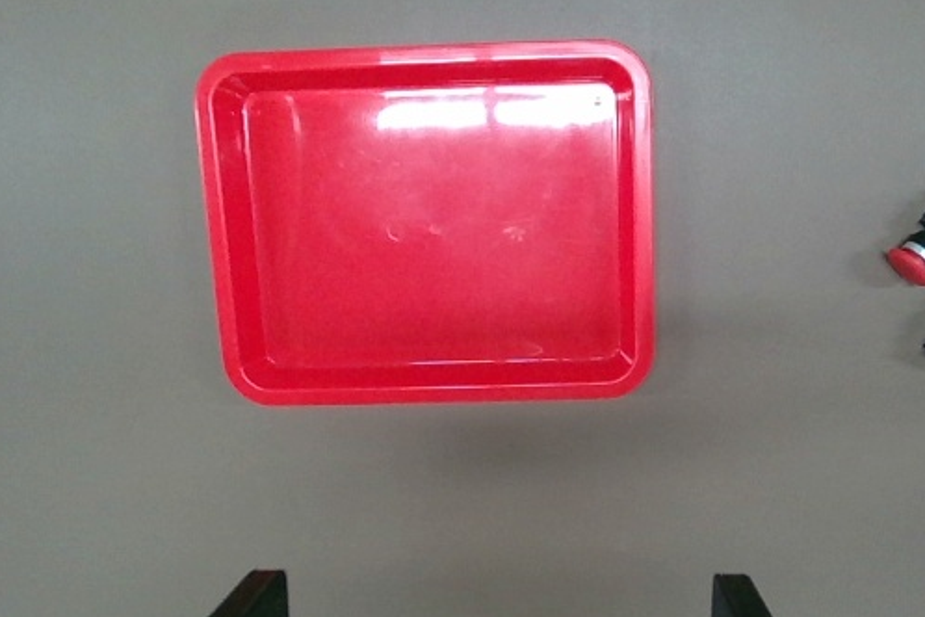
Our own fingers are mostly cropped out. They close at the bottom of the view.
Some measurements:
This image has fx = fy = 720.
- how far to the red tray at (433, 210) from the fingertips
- 427 millimetres
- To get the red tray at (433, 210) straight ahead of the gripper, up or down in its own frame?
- up
